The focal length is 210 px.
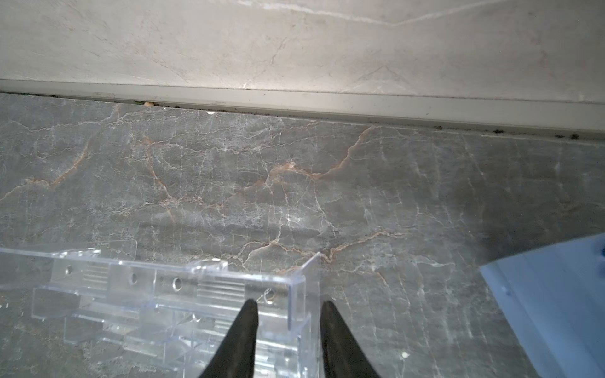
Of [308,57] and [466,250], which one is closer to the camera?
[466,250]

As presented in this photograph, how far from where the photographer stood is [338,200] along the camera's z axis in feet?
0.595

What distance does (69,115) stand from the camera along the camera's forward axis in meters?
0.294

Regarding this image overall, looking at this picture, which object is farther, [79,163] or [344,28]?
[79,163]

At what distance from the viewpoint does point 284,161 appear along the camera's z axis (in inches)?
7.86

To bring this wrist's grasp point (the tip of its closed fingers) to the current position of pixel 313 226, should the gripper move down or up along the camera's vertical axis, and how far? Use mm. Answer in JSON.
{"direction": "up", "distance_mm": 20}

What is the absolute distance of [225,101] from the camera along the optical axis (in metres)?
0.232

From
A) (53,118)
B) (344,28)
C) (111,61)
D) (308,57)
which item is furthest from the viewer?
(53,118)

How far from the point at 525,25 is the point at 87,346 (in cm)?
44.2

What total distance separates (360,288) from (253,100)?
0.194 meters

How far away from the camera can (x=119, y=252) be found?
0.771ft

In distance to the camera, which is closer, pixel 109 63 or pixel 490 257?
pixel 490 257

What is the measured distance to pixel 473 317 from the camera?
14.6cm

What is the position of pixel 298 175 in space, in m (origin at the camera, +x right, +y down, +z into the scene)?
(0.008, -0.011, 0.194)

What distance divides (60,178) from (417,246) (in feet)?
1.385

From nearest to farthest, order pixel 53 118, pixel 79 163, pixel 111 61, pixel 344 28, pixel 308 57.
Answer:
pixel 344 28
pixel 308 57
pixel 111 61
pixel 79 163
pixel 53 118

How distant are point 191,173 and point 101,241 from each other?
13.5 centimetres

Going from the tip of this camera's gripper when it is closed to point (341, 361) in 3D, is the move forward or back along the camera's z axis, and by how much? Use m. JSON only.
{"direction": "back", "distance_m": 0.034}

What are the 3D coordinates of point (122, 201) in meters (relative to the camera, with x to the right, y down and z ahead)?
(-0.192, 0.014, 0.244)

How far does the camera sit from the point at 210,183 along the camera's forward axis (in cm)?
21.7

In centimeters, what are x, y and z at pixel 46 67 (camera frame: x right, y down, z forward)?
(-34.7, -16.2, 30.2)

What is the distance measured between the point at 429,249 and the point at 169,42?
0.277 metres

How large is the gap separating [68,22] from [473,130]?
368mm

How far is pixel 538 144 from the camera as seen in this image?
15.1cm

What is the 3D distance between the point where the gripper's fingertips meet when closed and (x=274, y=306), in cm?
9.6

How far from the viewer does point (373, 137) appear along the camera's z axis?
182 mm

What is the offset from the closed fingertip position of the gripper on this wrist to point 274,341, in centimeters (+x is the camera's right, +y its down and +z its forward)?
(-1.2, 6.9, 8.2)
